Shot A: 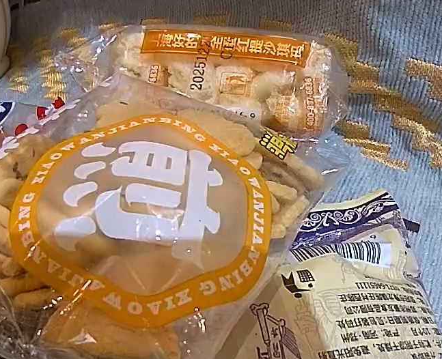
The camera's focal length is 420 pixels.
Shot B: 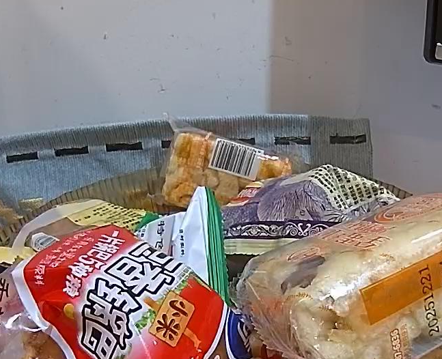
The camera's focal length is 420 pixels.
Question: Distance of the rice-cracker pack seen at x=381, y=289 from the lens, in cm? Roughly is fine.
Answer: ~10 centimetres

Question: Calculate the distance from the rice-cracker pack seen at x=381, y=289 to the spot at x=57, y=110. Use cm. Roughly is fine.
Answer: ~34 centimetres

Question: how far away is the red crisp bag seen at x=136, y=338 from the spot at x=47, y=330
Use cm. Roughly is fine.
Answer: ~3 centimetres

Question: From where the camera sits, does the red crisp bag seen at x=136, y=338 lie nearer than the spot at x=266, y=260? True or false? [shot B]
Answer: true

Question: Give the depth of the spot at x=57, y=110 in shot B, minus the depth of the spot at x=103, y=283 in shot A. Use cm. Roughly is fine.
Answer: 29 centimetres

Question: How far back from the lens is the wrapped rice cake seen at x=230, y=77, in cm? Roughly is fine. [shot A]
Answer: ~13 centimetres

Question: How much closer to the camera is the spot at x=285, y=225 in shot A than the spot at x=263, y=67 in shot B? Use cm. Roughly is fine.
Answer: 23 centimetres

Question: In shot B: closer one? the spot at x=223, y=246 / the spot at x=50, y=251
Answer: the spot at x=50, y=251

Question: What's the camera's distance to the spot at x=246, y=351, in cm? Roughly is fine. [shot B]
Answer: ~12 centimetres

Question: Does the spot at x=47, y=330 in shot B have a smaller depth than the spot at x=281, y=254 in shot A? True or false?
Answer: false

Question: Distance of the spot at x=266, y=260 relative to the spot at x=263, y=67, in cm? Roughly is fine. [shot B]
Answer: ~23 centimetres

